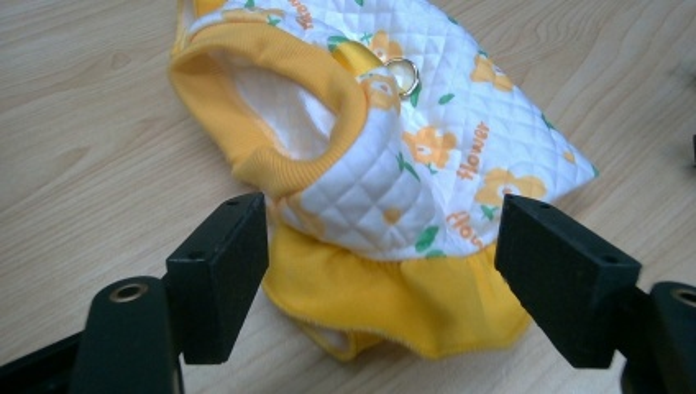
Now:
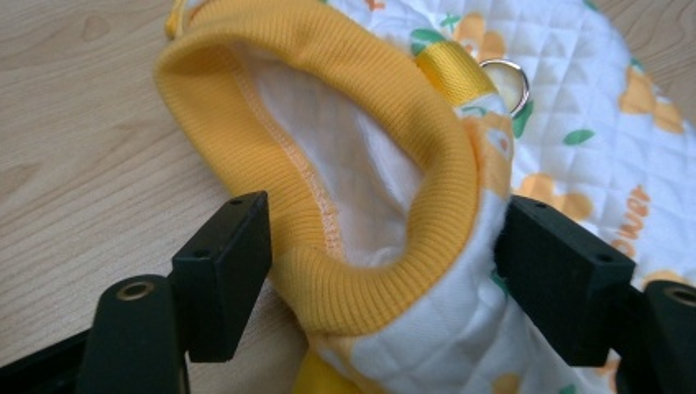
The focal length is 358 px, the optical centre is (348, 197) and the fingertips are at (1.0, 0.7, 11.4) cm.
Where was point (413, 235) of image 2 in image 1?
[332, 140]
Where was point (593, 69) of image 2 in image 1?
[454, 58]
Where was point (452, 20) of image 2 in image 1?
[367, 36]
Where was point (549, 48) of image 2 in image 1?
[428, 48]
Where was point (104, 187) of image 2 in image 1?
[134, 158]
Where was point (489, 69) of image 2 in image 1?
[394, 65]
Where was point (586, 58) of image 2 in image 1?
[449, 52]
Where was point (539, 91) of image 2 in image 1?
[424, 75]
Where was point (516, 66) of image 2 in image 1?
[409, 62]
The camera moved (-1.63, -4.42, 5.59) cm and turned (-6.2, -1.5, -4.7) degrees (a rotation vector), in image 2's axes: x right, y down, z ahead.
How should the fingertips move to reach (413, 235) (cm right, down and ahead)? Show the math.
Same point in image 1: (332, 140)
Lens distortion: small
With the camera's turn undone = (332, 140) rotated by (6.2, 1.5, 4.7) degrees = (348, 99)
Parallax in y = 99 - 235 = -136 px
Pixels from centre = 99 - 197 = -98 px
Depth = (focal length × move down - pixels from centre × move ahead) / parallax = (358 × (-4.42) - (-98) × 5.59) / (-136) = (-1582.36 - (-547.82)) / (-136) = -1034.54 / (-136) = 7.6 cm
Right of the camera = (x - centre x) × depth / focal length = (413 - 348) × 7.6 / 358 = 1.4 cm
Down from the camera = (y - centre y) × depth / focal length = (235 - 197) × 7.6 / 358 = 0.8 cm
From the fingertips = (right, down, depth) - fingertips = (1.4, 0.8, 7.6) - (1.0, 0.7, 11.4) = (0.4, 0.1, -3.8) cm
Between the fingers? maybe
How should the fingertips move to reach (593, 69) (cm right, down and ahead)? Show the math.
Same point in image 1: (454, 58)
Lens distortion: small
With the camera's turn undone = (454, 58) rotated by (6.2, 1.5, 4.7) degrees = (483, 20)
Parallax in x = 483 - 593 = -110 px
Pixels from centre = 483 - 348 = 135 px
Depth = (focal length × move right - pixels from centre × move ahead) / parallax = (358 × (-1.63) - 135 × 5.59) / (-110) = (-583.54 - 754.65) / (-110) = -1338.19 / (-110) = 12.2 cm
Right of the camera ≈ 8.5 cm
Down from the camera ≈ -4.4 cm
From the fingertips = (right, down, depth) - fingertips = (8.5, -4.4, 12.2) - (1.0, 0.7, 11.4) = (7.5, -5.1, 0.8) cm
Between the fingers? no
